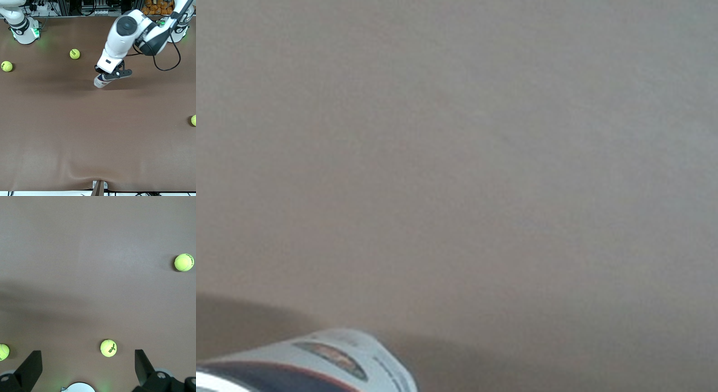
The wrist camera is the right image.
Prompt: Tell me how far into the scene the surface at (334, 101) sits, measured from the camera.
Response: 0.385 meters

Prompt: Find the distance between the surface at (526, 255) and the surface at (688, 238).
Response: 0.101 meters

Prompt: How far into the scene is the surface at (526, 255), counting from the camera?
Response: 0.418 meters

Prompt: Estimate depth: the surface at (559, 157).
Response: 0.416 meters

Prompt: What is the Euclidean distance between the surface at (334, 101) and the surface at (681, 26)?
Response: 0.199 meters

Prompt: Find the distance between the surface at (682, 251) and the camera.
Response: 0.439 meters

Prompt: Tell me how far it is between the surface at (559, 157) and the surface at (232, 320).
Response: 0.208 meters

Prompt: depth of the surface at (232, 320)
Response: 0.382 meters

